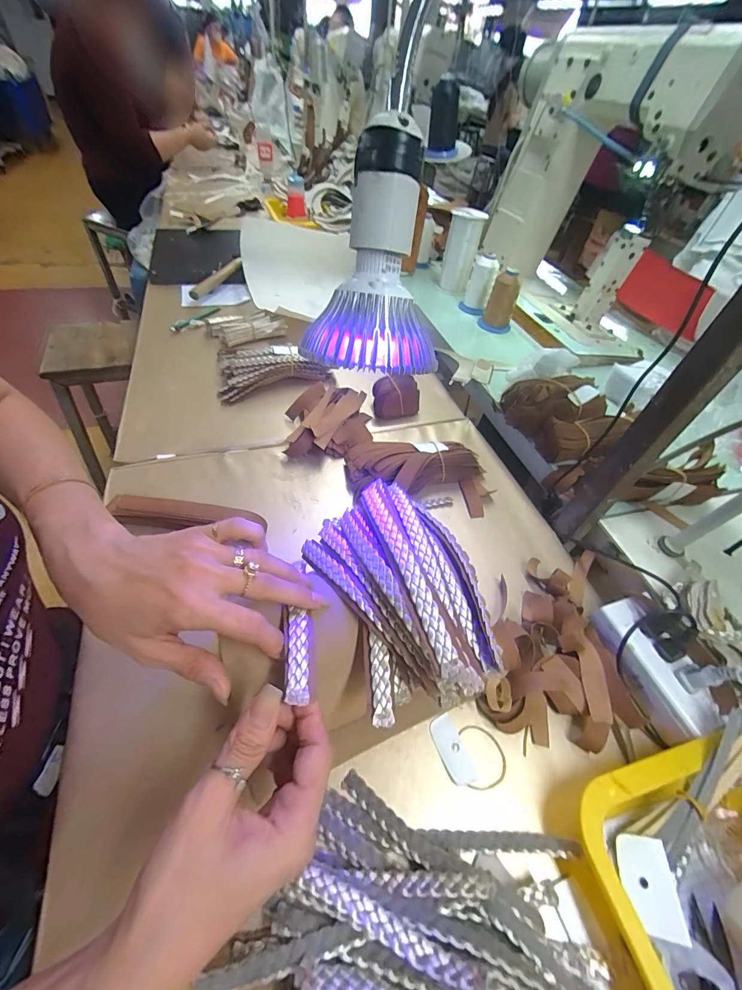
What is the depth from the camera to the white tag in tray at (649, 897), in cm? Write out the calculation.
Edges: (638, 834), (667, 942)
Actual size parallel to the image plane ≈ 8.1 cm
Apparent size = √((667 - 638)² + (942 - 834)²) = 112 px
Focal length ≈ 380 px
Distance = focal length × actual size / apparent size = 380 × 8.1 / 112 = 27.5 cm
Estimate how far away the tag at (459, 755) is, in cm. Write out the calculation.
Edges: (447, 713), (486, 791)
Actual size parallel to the image plane ≈ 7.5 cm
Apparent size = √((486 - 447)² + (791 - 713)²) = 87 px
Distance = focal length × actual size / apparent size = 380 × 7.5 / 87 = 32.8 cm
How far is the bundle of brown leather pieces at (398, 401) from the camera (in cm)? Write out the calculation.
Edges: (395, 374), (395, 421)
Actual size parallel to the image plane ≈ 7.9 cm
Apparent size = 421 - 374 = 47 px
Distance = focal length × actual size / apparent size = 380 × 7.9 / 47 = 63.9 cm
